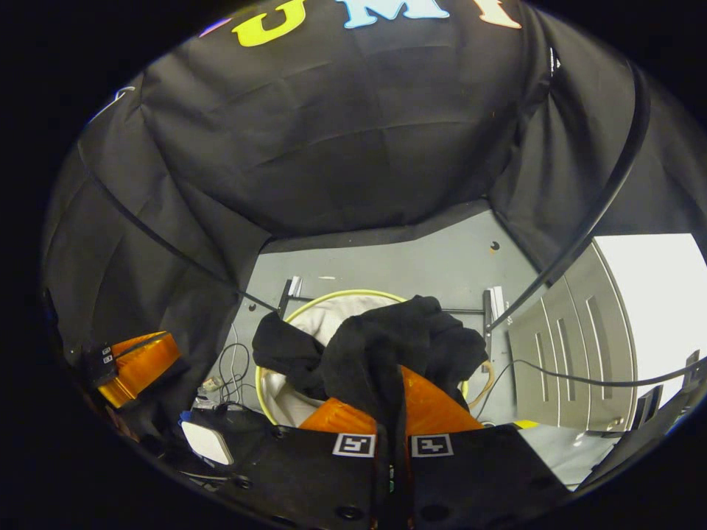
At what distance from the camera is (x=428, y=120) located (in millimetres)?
641

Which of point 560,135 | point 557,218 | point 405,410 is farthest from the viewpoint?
point 557,218

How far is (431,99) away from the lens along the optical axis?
1.848 ft

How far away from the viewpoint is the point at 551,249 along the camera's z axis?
0.71 metres

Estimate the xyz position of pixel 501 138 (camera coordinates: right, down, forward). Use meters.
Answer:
(0.558, -0.590, 0.669)

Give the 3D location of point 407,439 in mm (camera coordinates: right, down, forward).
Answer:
(17, 75, 64)

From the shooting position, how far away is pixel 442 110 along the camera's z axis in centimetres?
59.9

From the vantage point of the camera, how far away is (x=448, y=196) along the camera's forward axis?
96.8 cm

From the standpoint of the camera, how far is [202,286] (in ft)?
2.66

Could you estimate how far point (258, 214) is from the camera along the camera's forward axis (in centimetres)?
100.4

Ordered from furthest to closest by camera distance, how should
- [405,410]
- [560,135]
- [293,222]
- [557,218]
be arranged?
[293,222] → [557,218] → [560,135] → [405,410]

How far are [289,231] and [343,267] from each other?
36.1cm

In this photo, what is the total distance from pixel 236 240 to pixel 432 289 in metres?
0.92

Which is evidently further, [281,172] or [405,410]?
[281,172]

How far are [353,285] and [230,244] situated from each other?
62.5 centimetres

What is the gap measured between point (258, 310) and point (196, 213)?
55.3 cm

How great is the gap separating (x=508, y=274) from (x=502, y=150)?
608 mm

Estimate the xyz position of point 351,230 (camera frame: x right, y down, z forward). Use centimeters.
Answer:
(-1.2, -18.7, 113.4)

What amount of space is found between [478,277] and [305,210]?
0.79 m

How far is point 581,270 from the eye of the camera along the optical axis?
0.879 ft

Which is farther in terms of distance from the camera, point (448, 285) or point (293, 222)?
point (293, 222)

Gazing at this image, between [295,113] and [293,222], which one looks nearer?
[295,113]

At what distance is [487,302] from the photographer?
2.512ft
